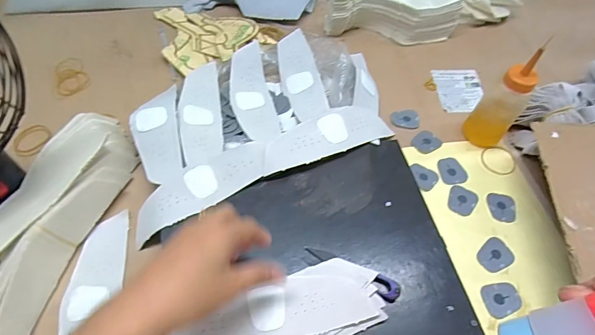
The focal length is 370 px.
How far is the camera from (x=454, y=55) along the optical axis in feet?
2.051

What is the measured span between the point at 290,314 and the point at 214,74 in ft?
1.151

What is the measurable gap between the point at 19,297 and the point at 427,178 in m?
0.460

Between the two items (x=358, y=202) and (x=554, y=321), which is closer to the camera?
(x=554, y=321)

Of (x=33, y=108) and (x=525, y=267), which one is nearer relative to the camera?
(x=525, y=267)

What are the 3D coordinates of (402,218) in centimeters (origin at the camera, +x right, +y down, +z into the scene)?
(11.9, 5.7, 42.2)

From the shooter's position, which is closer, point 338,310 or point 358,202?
point 338,310

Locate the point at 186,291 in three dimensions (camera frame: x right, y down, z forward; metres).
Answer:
(-0.073, 0.081, 0.245)

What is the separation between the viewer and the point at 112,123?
0.497 meters

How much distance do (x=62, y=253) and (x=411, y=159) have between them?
0.426 m

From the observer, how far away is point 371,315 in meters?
0.350

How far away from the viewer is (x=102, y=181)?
0.431 meters

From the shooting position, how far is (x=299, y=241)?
0.401 meters

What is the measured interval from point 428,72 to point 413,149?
15.6cm

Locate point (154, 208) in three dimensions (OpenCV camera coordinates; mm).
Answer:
(-161, 46, 419)

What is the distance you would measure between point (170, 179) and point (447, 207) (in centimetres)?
33.2

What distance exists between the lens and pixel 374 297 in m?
0.364

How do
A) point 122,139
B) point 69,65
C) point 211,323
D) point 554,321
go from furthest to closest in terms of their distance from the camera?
1. point 69,65
2. point 122,139
3. point 211,323
4. point 554,321

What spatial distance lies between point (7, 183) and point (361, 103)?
1.381 ft

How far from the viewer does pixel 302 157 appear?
0.443m

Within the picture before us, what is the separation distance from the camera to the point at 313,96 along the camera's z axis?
1.700 feet

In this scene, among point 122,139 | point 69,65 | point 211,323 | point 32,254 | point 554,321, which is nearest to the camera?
point 554,321

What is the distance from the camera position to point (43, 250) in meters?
0.378
